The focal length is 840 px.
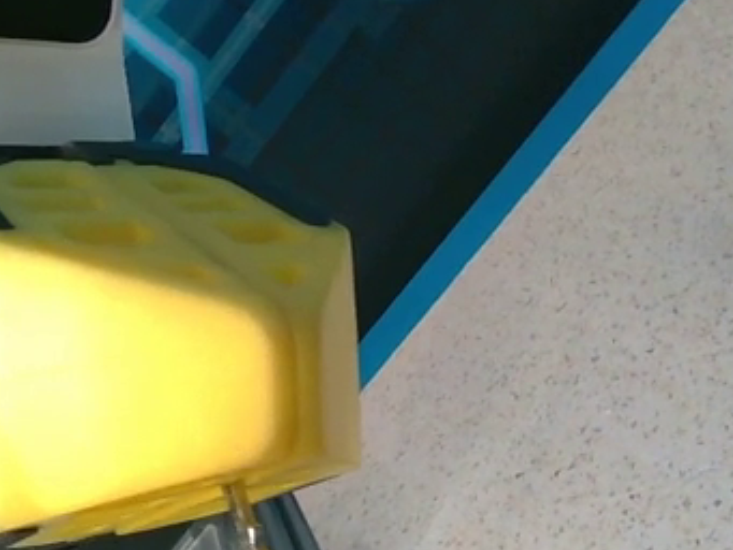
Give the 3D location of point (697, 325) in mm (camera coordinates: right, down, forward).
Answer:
(169, 27, 462)

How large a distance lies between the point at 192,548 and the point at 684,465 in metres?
0.454

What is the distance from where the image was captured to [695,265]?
49.2 cm

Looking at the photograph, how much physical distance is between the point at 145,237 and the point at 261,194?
0.032 m

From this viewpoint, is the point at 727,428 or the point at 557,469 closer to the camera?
the point at 727,428

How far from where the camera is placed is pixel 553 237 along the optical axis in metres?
0.611

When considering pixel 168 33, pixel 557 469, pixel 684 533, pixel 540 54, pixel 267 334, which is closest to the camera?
pixel 267 334

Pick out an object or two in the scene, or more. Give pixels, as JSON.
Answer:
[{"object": "key", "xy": [243, 542]}]

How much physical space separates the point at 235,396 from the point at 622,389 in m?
0.423

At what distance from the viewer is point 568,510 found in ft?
1.466

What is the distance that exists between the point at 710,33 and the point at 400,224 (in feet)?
0.871

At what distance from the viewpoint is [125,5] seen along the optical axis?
62.5 centimetres

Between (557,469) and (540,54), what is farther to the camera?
(540,54)

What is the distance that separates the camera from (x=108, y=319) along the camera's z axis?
0.081 metres

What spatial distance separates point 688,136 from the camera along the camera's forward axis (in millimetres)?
570

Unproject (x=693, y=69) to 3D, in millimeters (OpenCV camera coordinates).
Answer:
(218, -138, 612)

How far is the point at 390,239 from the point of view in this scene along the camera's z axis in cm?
74.1

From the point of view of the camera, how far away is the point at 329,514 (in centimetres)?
60.0
